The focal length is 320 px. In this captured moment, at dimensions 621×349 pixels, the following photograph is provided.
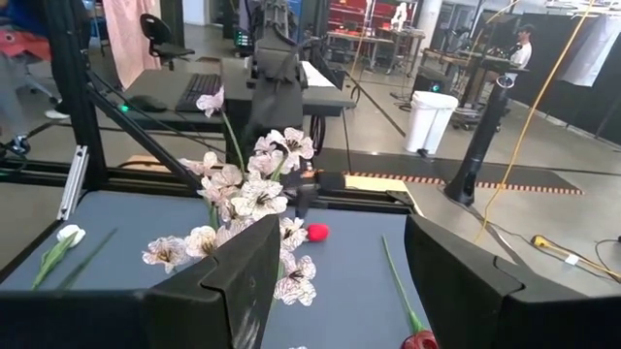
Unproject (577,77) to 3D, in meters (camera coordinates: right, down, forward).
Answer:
(3.871, -1.469, 4.561)

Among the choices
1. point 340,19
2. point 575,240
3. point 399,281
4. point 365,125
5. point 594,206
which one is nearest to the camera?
point 399,281

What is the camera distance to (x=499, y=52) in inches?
161.75

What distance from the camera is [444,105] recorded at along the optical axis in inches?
132.03

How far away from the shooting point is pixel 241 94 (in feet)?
3.298

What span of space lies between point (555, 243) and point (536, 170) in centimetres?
162.4

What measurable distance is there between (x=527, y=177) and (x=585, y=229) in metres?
0.918

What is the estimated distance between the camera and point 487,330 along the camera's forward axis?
6.3 centimetres

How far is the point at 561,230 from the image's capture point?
2649 mm

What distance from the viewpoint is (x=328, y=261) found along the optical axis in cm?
61.3

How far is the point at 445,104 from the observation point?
3.371m

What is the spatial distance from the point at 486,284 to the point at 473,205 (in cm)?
306.2

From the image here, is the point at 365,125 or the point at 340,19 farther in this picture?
the point at 340,19

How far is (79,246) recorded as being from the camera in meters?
0.550

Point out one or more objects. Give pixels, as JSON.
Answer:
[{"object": "person", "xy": [525, 44]}]

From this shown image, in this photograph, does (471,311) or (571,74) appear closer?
(471,311)

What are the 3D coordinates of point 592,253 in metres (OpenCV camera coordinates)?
(2.152, 0.591, 2.404)

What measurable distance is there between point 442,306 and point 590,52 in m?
6.054
